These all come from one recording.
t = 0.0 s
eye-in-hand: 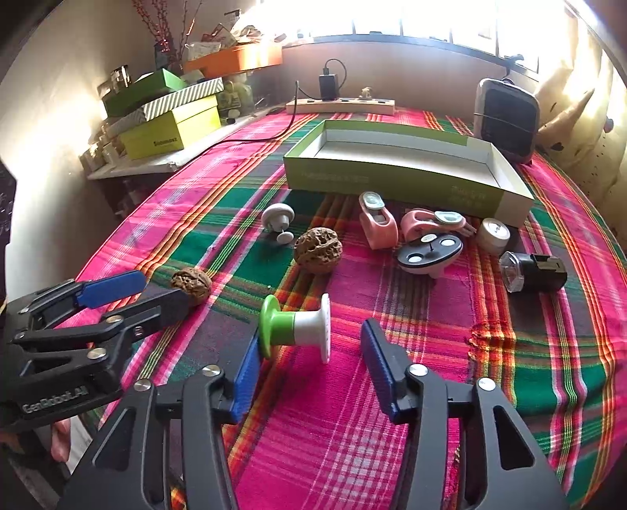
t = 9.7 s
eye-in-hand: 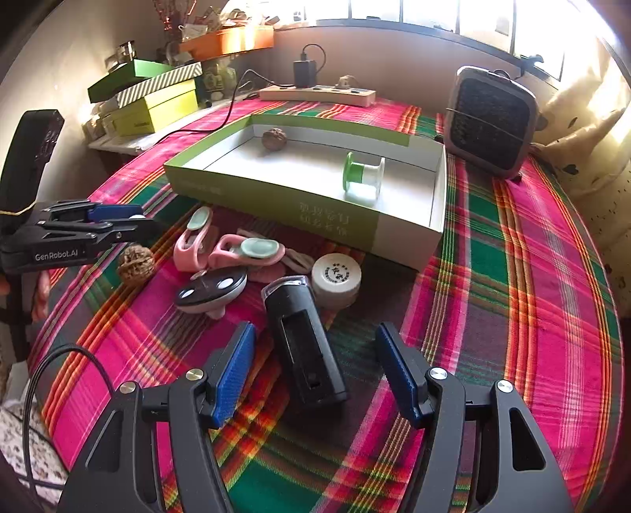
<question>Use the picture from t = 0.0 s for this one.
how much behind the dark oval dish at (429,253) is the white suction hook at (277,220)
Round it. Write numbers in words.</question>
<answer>four centimetres</answer>
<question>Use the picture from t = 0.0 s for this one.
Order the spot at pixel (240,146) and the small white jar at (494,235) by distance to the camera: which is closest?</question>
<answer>the small white jar at (494,235)</answer>
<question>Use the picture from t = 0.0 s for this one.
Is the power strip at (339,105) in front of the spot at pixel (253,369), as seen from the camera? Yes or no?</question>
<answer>no</answer>
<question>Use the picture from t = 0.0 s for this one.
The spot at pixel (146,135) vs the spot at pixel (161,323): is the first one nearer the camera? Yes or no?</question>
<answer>no</answer>
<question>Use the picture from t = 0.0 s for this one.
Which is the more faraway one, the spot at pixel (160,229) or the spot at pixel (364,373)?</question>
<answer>the spot at pixel (160,229)</answer>
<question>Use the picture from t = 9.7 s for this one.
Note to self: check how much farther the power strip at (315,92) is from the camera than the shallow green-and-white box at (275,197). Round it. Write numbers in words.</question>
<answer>twenty-five centimetres</answer>
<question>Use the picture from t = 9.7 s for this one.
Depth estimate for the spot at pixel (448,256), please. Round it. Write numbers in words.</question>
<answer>fifteen centimetres</answer>
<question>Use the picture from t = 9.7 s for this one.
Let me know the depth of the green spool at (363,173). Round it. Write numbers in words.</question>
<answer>eighteen centimetres</answer>
